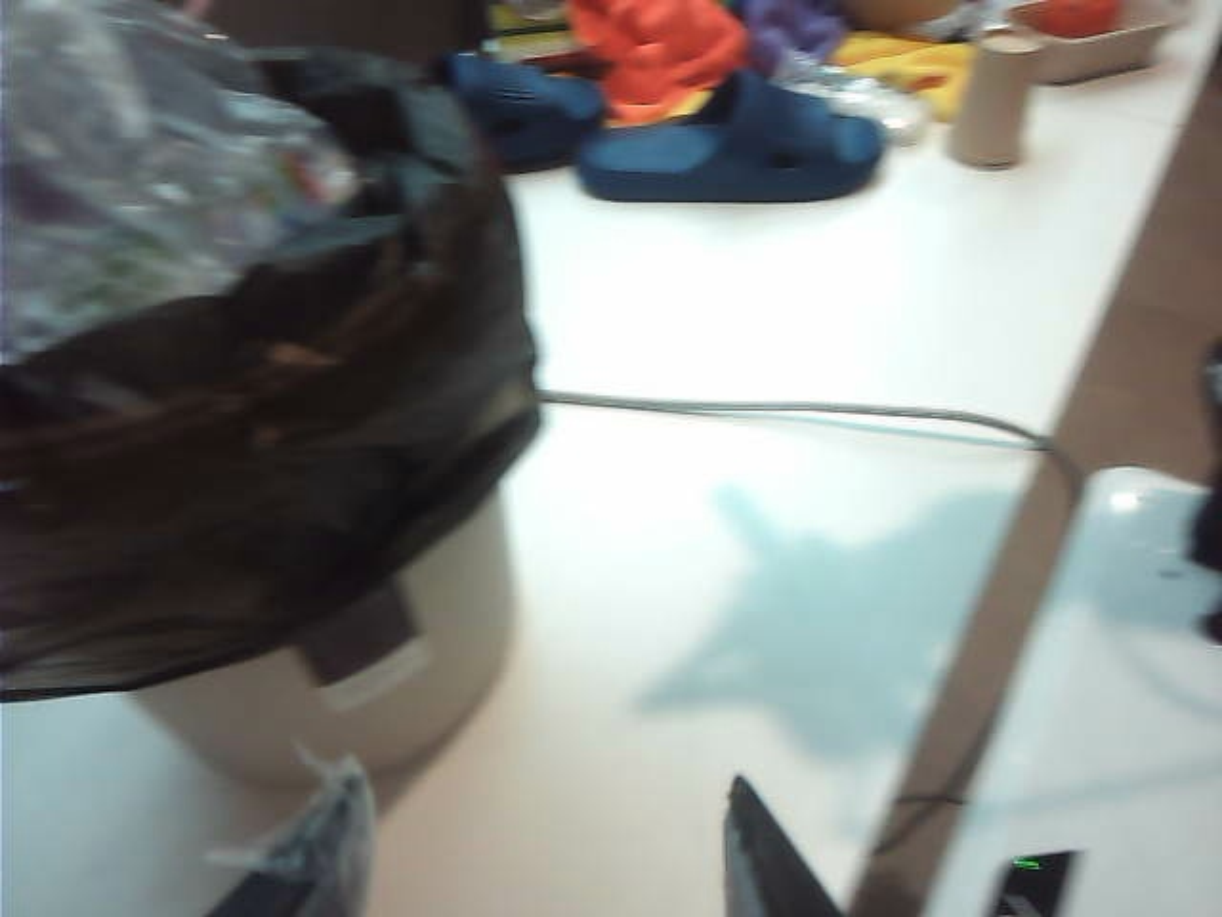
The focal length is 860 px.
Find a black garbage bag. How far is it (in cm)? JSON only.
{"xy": [226, 463], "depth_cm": 22.5}
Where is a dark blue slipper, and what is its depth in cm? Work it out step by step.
Pixel: (766, 142)
Edges: (596, 136), (881, 136)
Size in pixels = 881 - 596 = 285 px
Actual size ~ 25.5 cm
Depth = focal length * actual size / size in pixels = 860 * 25.5 / 285 = 76.9 cm
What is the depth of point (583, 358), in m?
0.627
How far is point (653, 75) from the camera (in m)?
0.848
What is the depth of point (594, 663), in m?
0.453
